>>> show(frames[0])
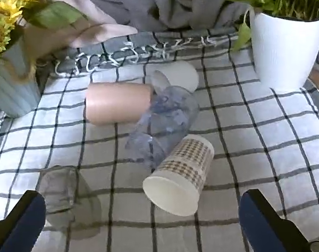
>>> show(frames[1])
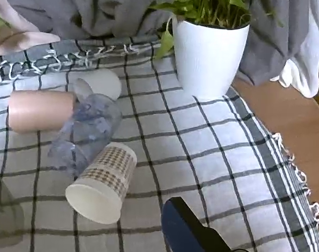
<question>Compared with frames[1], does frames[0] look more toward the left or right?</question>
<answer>left</answer>
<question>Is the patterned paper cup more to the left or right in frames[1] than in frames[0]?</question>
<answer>left</answer>
